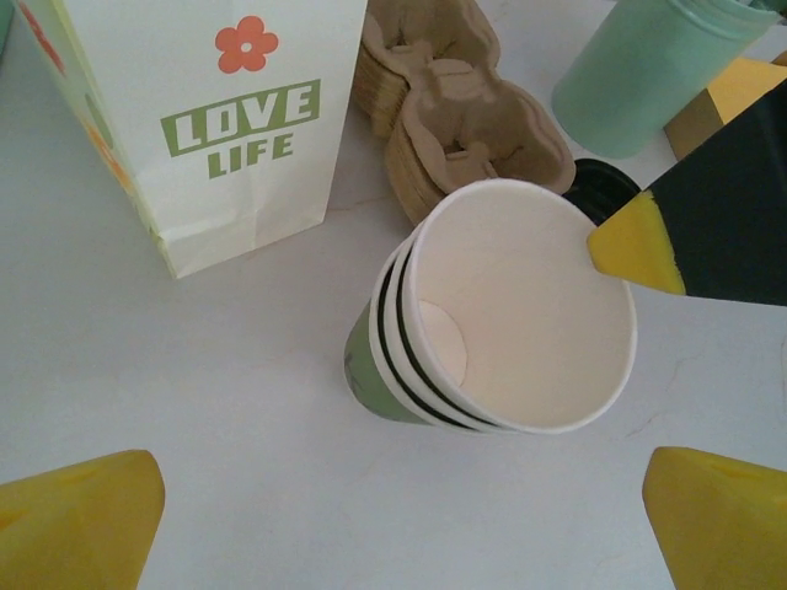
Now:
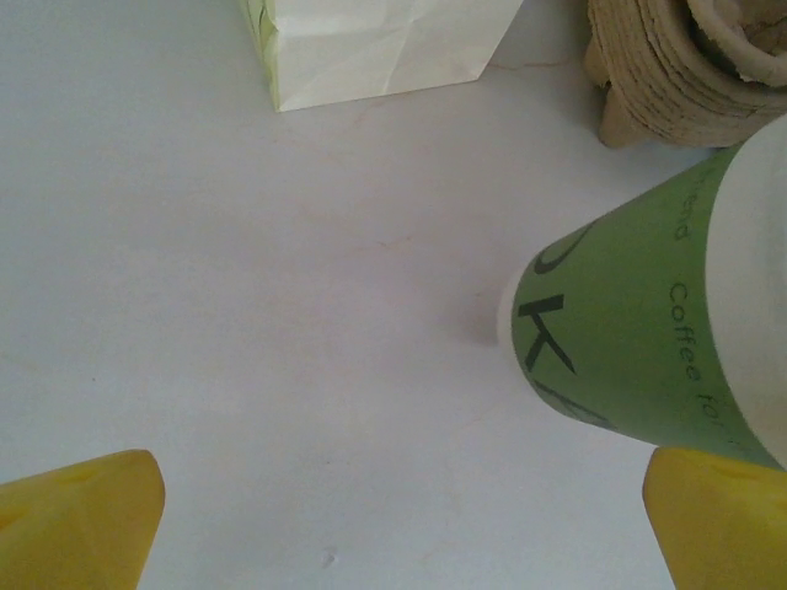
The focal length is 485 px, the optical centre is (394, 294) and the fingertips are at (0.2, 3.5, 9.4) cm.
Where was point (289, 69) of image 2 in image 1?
[177, 255]
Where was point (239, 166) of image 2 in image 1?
[151, 327]
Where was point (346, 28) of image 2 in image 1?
[210, 227]
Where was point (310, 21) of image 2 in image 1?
[184, 229]
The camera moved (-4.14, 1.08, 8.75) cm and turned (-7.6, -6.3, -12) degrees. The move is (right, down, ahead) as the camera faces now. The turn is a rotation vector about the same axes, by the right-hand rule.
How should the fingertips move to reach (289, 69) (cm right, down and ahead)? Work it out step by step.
Match in image 1: (177, 255)
Lens distortion: small
Corrected for the turn = (177, 255) rotated by (7.6, 6.3, 12) degrees = (252, 154)
Parallax in y = 154 - 69 = 85 px
Pixels from centre = 154 - 294 = -140 px
Depth = (focal length * move down - pixels from centre * move ahead) / parallax = (485 * 1.08 - (-140) * 8.75) / 85 = (523.8 - (-1225)) / 85 = 1748.8 / 85 = 20.6 cm
Right of the camera = (x - centre x) * depth / focal length = (289 - 394) * 20.6 / 485 = -4.5 cm
Down from the camera = (y - centre y) * depth / focal length = (69 - 294) * 20.6 / 485 = -9.6 cm
From the fingertips = (right, down, depth) - fingertips = (-4.5, -9.6, 20.6) - (0.2, 3.5, 9.4) = (-4.7, -13.1, 11.2) cm
Between the fingers? no
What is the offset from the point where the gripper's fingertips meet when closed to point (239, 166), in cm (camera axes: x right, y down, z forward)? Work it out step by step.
Match in image 1: (151, 327)
Lens distortion: small
Corrected for the turn = (151, 327) rotated by (7.6, 6.3, 12) degrees = (218, 219)
Parallax in y = 219 - 166 = 53 px
Pixels from centre = 219 - 294 = -75 px
Depth = (focal length * move down - pixels from centre * move ahead) / parallax = (485 * 1.08 - (-75) * 8.75) / 53 = (523.8 - (-656.25)) / 53 = 1180.05 / 53 = 22.3 cm
Right of the camera = (x - centre x) * depth / focal length = (239 - 394) * 22.3 / 485 = -7.1 cm
Down from the camera = (y - centre y) * depth / focal length = (166 - 294) * 22.3 / 485 = -5.9 cm
From the fingertips = (right, down, depth) - fingertips = (-7.1, -5.9, 22.3) - (0.2, 3.5, 9.4) = (-7.3, -9.4, 12.9) cm
Between the fingers? no
